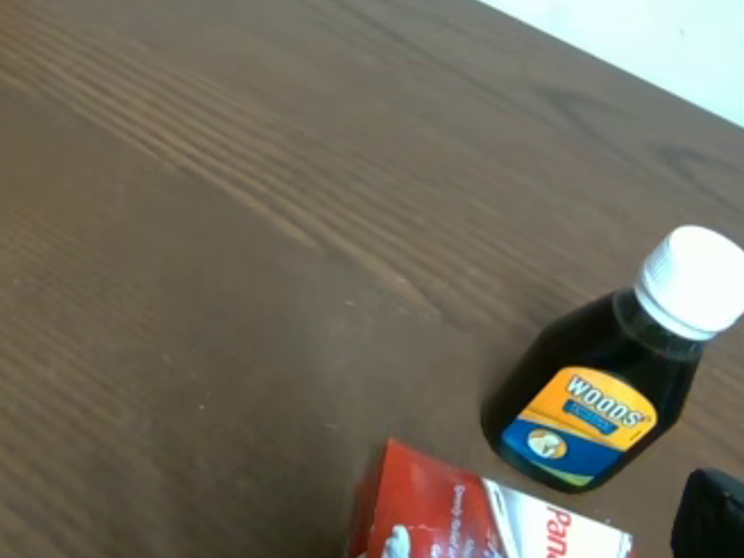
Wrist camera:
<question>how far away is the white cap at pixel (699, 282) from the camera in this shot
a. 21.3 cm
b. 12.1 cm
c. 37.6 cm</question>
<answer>a</answer>
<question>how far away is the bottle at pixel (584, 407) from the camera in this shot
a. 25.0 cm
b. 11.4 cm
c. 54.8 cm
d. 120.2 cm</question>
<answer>a</answer>
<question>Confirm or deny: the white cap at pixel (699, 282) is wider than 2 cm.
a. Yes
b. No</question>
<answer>a</answer>
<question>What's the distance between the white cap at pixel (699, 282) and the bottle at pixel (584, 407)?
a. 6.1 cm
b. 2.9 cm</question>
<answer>a</answer>
